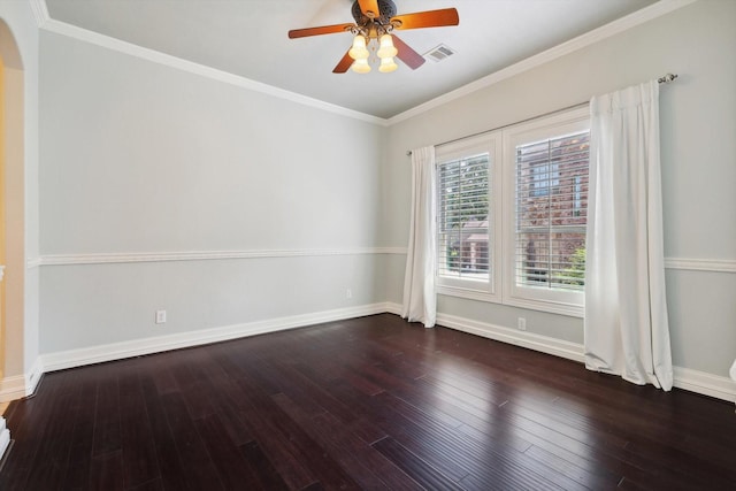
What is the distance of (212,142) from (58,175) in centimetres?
131

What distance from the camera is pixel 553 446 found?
1.79 meters

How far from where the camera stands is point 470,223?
3.93 metres

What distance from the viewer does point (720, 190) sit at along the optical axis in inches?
91.2

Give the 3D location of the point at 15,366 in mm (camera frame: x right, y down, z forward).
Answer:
(-2454, 841, 2277)

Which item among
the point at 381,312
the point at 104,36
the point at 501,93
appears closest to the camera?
the point at 104,36

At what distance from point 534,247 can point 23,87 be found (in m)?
4.38

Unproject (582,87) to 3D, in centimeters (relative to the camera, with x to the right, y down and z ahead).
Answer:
(195, -143, 298)

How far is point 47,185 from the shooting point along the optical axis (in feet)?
8.92

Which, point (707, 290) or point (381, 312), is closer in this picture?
point (707, 290)

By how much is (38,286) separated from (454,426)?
338 cm

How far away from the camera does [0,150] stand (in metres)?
2.21

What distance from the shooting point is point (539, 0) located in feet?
8.08

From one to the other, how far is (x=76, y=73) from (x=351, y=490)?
3.81m

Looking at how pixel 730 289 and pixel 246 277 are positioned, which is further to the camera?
pixel 246 277

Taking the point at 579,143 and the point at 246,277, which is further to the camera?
the point at 246,277

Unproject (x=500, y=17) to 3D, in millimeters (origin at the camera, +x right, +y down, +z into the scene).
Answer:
(1078, -1848, 2654)

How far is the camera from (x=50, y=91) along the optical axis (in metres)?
2.72

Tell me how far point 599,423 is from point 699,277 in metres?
1.39

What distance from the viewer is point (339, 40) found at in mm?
2957

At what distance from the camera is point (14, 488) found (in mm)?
1455

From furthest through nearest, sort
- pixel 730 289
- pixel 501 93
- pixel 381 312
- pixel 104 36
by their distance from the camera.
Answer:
pixel 381 312
pixel 501 93
pixel 104 36
pixel 730 289

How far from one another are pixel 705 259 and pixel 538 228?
1.20 m
